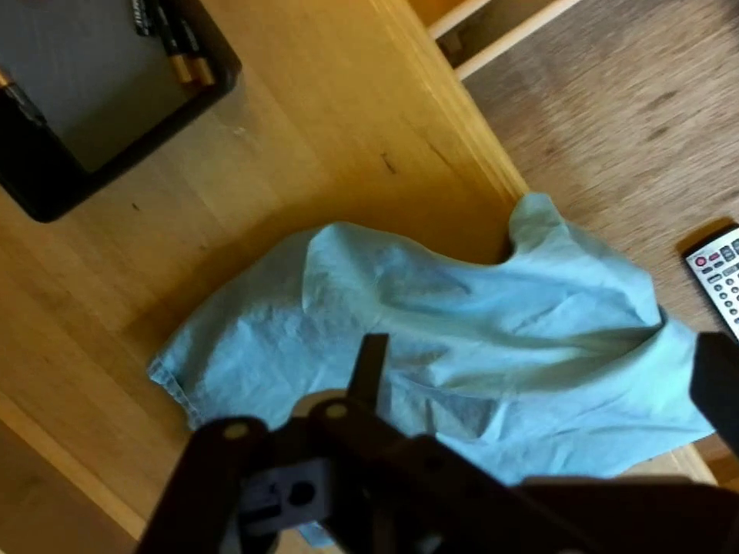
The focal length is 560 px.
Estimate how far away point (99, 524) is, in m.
0.521
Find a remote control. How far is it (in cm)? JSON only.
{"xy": [723, 260], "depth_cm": 47.5}
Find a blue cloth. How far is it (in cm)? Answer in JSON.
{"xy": [539, 366], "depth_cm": 33.9}
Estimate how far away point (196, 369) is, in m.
0.395
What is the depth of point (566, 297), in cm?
32.3
